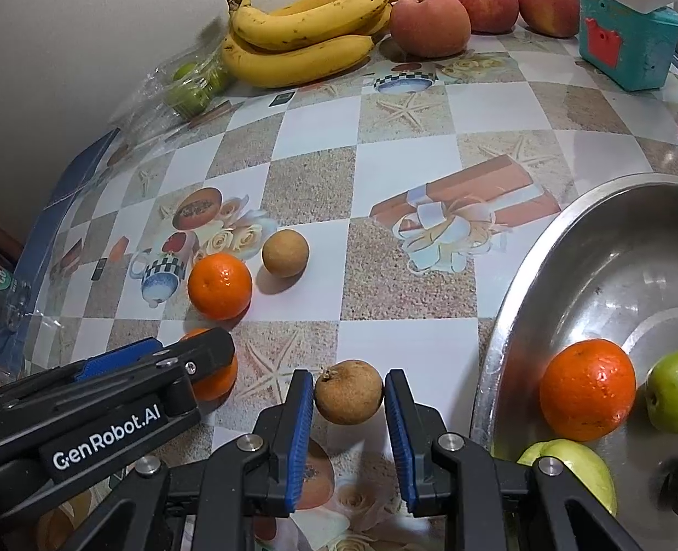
**Say which is more distant from the camera: the steel bowl seen at 511,301 or the spot at pixel 96,114.**
The spot at pixel 96,114 is deeper.

**Say which is more distant from the camera: the spot at pixel 168,50 or the small brown round fruit seen at 348,399.**
The spot at pixel 168,50 is deeper.

**Say which is more distant from the camera: the spot at pixel 549,425 or the spot at pixel 380,149.**
The spot at pixel 380,149 is deeper.

**Say which is more distant from the camera: the spot at pixel 600,191 or the spot at pixel 577,409.**
The spot at pixel 600,191 is deeper.

**What depth does the camera see the spot at pixel 345,250 at?**
Looks like 182 millimetres.

**Not the pixel distance, the real one: how far is the small brown round fruit seen at 348,399 from the spot at pixel 549,425?**
roughly 82 millimetres

